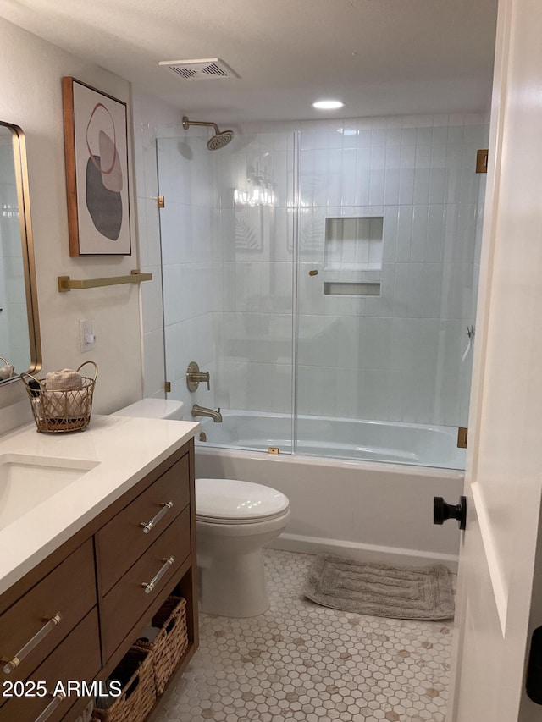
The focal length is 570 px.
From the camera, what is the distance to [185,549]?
6.37 ft

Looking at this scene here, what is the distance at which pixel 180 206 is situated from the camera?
3164 millimetres

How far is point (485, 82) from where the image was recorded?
2600 millimetres

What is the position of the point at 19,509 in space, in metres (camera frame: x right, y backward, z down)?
(-0.71, -1.61, 0.42)

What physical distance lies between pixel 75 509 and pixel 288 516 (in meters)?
1.21

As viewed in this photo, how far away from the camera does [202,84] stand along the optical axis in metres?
2.61

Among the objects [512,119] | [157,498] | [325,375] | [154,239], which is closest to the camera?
[512,119]

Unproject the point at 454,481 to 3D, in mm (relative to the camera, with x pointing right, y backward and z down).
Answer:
(866, -2678, 568)

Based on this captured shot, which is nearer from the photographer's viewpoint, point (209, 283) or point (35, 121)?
point (35, 121)

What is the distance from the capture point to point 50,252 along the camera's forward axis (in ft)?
6.79

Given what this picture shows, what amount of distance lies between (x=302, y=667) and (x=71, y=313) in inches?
63.0

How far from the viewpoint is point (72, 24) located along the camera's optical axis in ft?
6.10

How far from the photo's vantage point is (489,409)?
961 millimetres

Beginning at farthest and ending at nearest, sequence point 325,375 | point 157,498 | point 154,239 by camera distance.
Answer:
point 325,375 → point 154,239 → point 157,498

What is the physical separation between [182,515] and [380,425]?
5.79 ft

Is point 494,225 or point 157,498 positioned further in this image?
point 157,498

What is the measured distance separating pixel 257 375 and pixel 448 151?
5.47 ft

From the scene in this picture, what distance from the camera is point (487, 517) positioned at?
932 mm

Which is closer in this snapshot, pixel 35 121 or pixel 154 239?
pixel 35 121

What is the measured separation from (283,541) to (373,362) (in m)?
1.17

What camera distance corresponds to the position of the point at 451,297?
3.22 metres

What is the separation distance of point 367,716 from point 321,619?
52cm

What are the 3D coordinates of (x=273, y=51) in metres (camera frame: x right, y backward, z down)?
(0.01, -2.16, -1.18)
